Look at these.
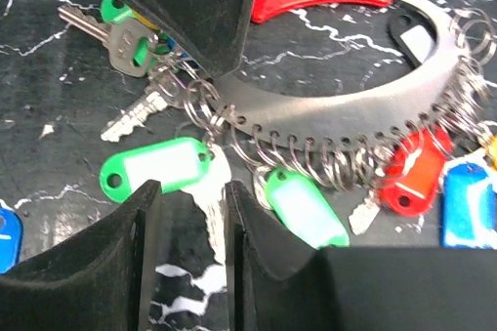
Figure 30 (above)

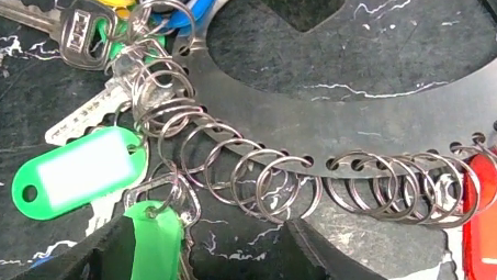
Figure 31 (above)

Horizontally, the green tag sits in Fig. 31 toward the left.
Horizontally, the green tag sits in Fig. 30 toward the left.
